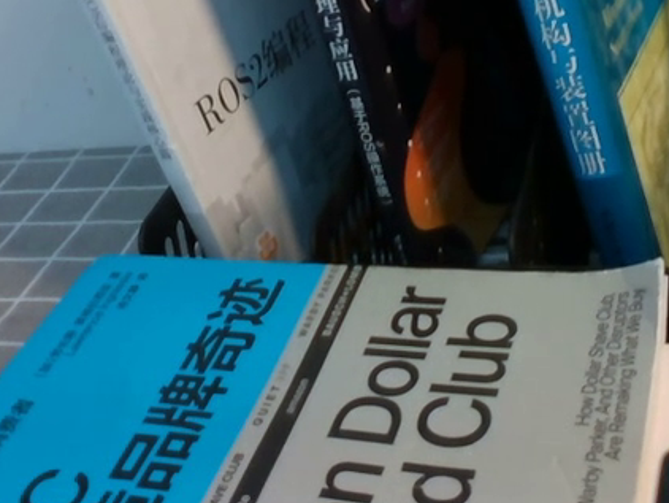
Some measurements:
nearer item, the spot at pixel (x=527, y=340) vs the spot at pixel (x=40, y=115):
spot at pixel (x=527, y=340)
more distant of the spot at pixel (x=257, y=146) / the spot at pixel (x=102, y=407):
spot at pixel (x=257, y=146)
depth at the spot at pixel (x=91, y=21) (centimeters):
39.2
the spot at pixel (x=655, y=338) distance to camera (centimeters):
29.9
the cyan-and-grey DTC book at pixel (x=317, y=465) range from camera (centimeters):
29.4
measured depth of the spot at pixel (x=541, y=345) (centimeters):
31.1
